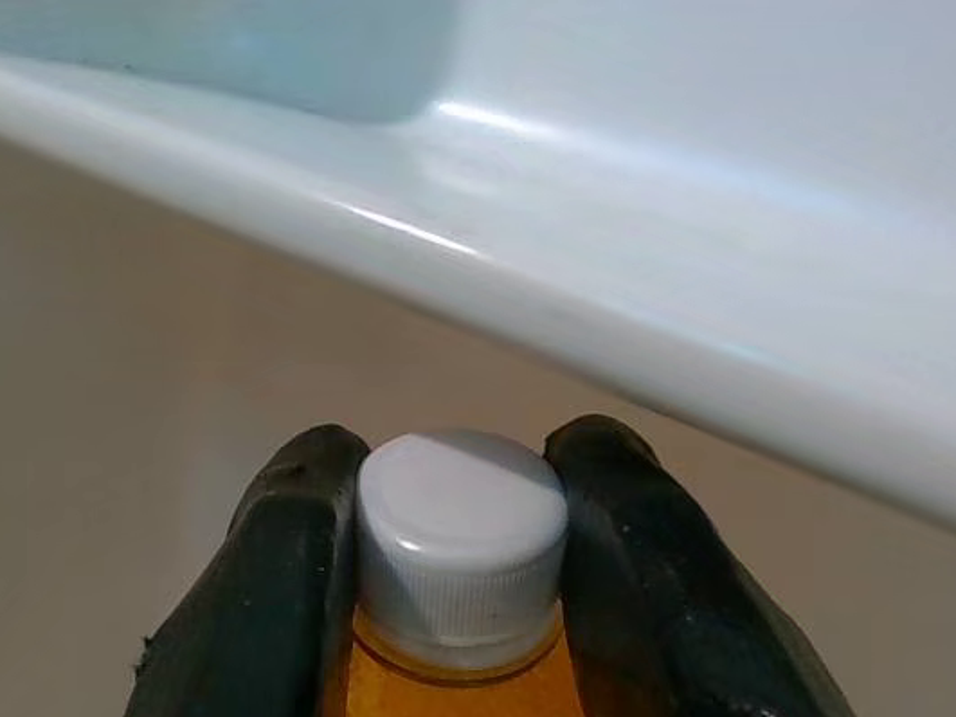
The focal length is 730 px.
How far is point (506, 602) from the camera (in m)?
0.078
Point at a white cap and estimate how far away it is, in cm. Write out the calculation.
Pixel: (459, 508)
Edge pixels: (462, 431), (462, 671)
Span in the image = 671 - 431 = 240 px
Physical span: about 2.9 cm
Depth = focal length * physical span / span in the image = 730 * 2.9 / 240 = 8.8 cm
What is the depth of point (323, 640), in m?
0.061
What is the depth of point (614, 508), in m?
0.071
